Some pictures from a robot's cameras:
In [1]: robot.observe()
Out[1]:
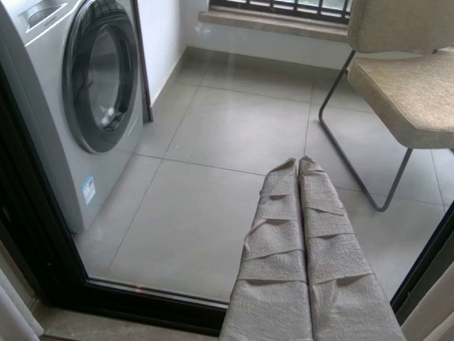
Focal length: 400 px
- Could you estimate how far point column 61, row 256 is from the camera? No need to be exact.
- 1.0 metres.
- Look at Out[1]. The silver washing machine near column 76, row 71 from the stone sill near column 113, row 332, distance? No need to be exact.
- 0.7 metres.
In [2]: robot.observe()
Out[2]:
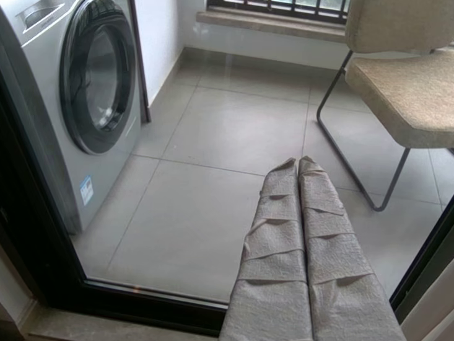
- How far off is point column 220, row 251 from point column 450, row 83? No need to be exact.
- 0.9 metres.
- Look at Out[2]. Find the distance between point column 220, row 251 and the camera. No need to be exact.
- 1.2 metres.
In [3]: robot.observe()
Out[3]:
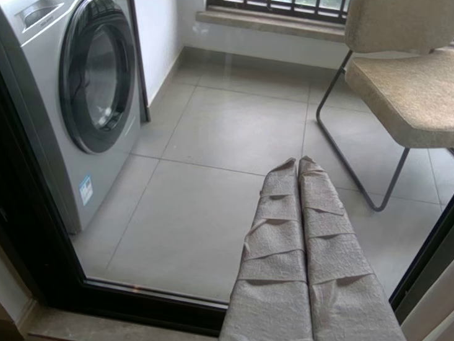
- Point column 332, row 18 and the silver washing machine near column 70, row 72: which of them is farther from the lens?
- Point column 332, row 18.
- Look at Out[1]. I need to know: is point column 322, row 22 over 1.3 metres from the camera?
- Yes.
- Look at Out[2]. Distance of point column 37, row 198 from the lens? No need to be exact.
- 0.8 metres.
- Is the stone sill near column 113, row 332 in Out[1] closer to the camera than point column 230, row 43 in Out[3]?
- Yes.
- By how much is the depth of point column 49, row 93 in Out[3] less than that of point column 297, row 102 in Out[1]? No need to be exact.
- 0.8 metres.
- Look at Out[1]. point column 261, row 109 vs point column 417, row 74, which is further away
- Point column 261, row 109.
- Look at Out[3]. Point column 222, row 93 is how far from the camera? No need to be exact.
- 1.7 metres.
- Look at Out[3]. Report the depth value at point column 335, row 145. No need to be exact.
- 1.5 metres.
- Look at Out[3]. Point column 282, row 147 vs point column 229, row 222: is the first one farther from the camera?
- Yes.
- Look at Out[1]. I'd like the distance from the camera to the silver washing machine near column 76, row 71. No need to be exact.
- 1.0 metres.
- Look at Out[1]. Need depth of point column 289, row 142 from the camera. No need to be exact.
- 1.5 metres.
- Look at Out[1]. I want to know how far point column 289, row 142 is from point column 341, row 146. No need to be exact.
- 0.2 metres.
